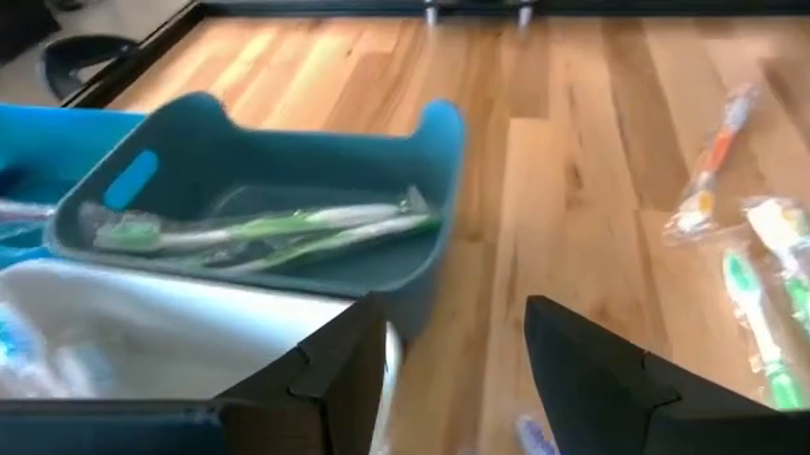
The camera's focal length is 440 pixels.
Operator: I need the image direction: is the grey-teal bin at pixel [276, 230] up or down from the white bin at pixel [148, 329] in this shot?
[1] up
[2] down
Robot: [1]
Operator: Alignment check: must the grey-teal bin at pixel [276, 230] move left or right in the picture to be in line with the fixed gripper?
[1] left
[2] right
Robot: [2]
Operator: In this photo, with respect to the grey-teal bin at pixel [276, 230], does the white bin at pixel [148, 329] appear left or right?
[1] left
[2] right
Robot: [1]
